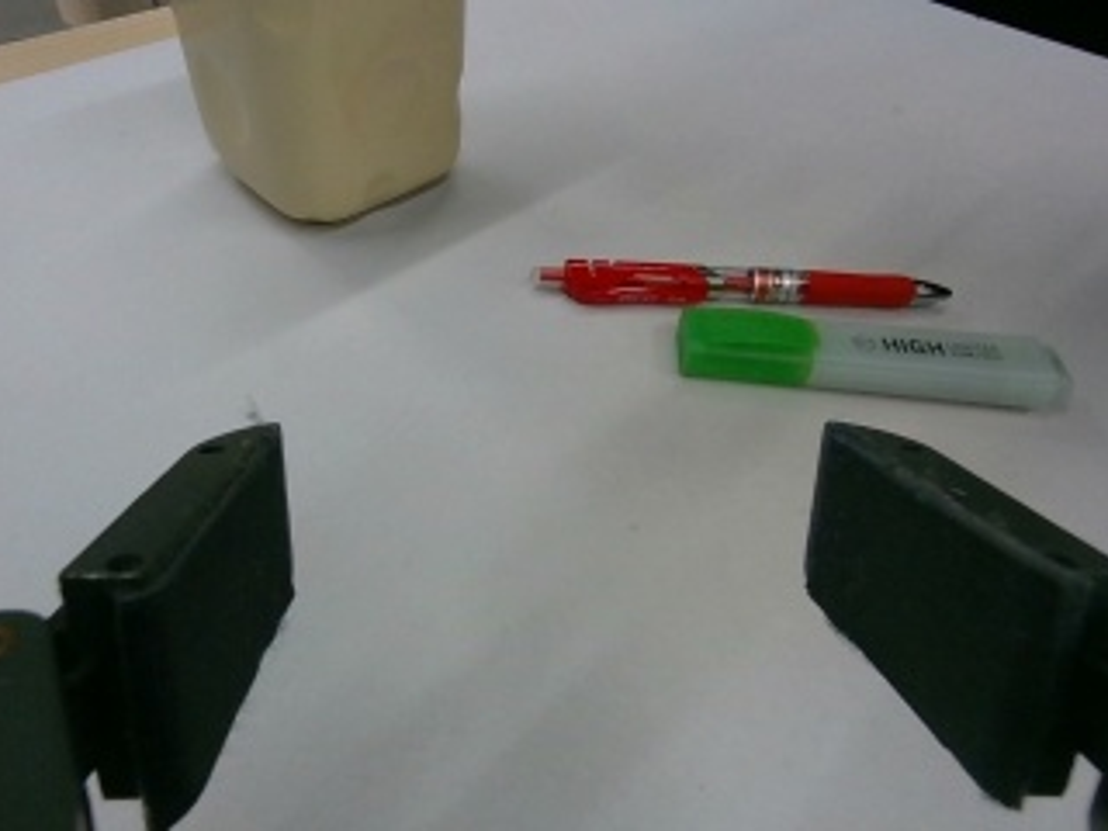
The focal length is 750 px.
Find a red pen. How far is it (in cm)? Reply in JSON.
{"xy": [739, 282], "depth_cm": 26.4}
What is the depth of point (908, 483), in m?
0.082
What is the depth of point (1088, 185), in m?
0.338
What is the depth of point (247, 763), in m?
0.159
